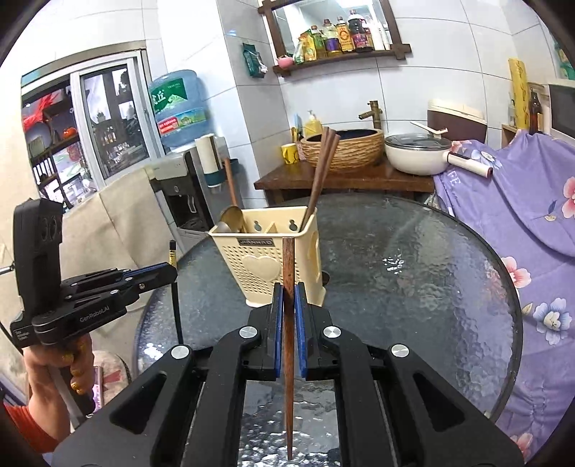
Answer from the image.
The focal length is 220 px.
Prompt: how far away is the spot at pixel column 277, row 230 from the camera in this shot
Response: 34.1 centimeters

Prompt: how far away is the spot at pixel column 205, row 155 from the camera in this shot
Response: 88.2 centimeters

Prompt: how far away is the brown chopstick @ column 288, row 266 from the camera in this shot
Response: 12.4 centimeters

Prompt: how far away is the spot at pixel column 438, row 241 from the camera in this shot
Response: 39.9 centimeters

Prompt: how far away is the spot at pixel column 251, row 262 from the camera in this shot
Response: 30.2 centimeters

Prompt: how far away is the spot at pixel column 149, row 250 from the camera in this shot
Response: 106.5 centimeters

